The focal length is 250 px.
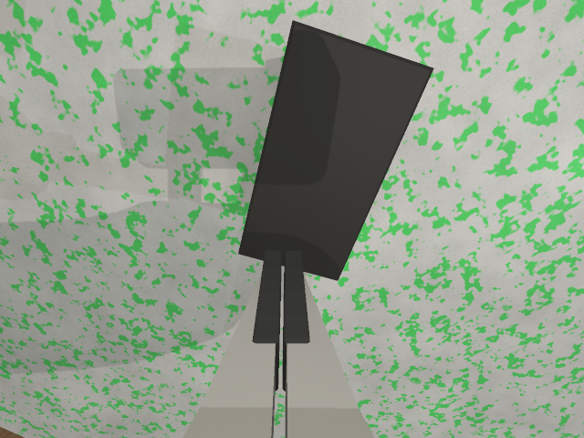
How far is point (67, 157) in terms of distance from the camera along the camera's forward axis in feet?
0.47

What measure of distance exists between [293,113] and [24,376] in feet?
1.10

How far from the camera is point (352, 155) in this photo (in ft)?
0.28

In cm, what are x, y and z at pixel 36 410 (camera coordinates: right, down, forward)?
(-25.3, 18.9, 25.1)

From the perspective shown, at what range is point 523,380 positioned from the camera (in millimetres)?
199

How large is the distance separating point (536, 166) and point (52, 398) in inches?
16.61

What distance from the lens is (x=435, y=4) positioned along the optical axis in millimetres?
108

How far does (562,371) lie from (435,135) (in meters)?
0.22

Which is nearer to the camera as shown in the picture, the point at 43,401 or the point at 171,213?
the point at 171,213

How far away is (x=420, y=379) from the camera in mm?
204

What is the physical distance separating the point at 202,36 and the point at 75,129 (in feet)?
0.28

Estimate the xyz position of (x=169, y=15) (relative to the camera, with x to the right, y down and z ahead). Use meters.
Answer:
(-0.056, -0.092, 0.115)

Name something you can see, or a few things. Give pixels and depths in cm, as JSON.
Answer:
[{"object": "block", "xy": [328, 146], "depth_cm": 8.5}]

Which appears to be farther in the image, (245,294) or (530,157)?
(245,294)

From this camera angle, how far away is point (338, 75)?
0.252 feet

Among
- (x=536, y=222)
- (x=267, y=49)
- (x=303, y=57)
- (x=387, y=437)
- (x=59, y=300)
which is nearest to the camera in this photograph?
(x=303, y=57)

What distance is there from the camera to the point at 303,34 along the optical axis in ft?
0.24

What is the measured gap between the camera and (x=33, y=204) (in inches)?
6.20
